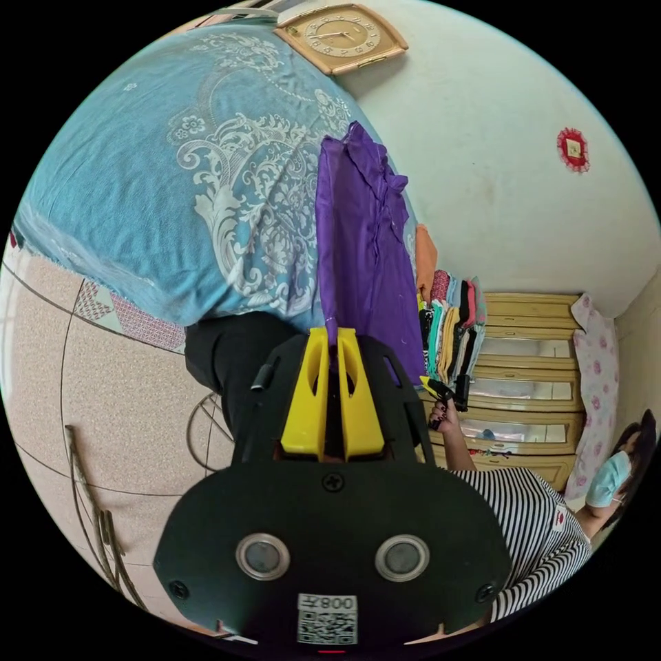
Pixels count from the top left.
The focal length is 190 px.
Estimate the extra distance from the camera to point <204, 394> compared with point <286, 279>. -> 0.41 metres
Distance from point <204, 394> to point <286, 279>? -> 0.72 metres
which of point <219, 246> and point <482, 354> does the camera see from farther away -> point <482, 354>
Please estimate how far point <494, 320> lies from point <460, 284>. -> 0.56 metres
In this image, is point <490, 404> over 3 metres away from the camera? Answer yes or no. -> no
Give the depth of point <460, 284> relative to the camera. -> 1.39 metres
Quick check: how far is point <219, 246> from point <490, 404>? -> 2.06 metres
